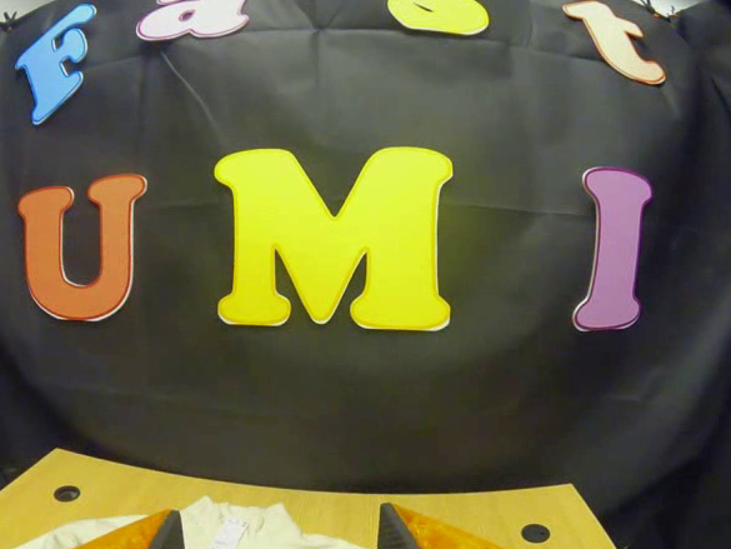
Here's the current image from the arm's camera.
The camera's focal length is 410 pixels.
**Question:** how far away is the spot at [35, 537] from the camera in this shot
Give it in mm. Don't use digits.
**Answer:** three hundred forty-three millimetres

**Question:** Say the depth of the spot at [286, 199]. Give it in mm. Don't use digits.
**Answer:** six hundred eighteen millimetres

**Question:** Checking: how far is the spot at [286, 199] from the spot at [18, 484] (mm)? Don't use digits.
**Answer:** eight hundred fifteen millimetres

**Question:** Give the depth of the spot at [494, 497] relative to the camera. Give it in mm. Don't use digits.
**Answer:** six hundred forty-nine millimetres

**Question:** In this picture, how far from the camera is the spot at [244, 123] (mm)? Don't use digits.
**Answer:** six hundred twenty-one millimetres

